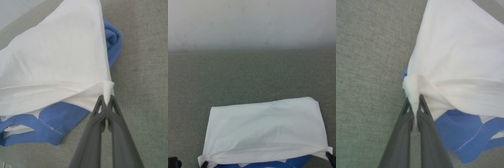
[INFO] pixel (49, 152) range from camera (cm): 19
[INFO] camera-nearest of pixel (8, 136) and pixel (126, 27): pixel (126, 27)
[INFO] pixel (39, 139) distance to camera (cm): 19
